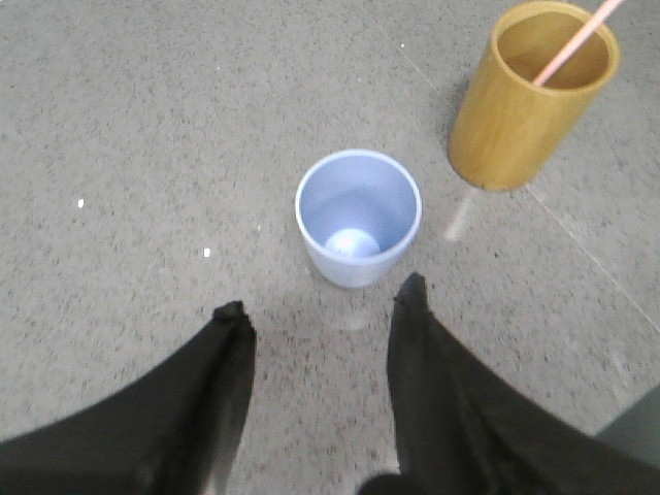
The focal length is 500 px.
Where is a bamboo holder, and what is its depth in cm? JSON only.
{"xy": [531, 98], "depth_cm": 32.1}
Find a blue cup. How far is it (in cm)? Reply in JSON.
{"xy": [359, 217], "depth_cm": 40.0}
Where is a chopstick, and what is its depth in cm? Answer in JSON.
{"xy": [578, 42], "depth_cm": 34.1}
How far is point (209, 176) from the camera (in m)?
0.442
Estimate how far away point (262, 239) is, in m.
0.418
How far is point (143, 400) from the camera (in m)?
0.076
